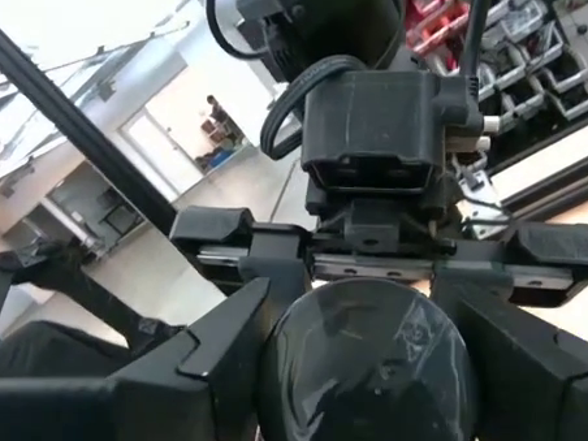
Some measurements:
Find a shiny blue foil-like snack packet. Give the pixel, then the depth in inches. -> No shiny blue foil-like snack packet in view, so I can't say.
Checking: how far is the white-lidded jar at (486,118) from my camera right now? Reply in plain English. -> I don't see the white-lidded jar anywhere in the frame.
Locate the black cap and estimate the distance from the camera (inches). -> (364,364), 3.0 inches
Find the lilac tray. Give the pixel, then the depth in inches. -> This photo doesn't show any lilac tray.
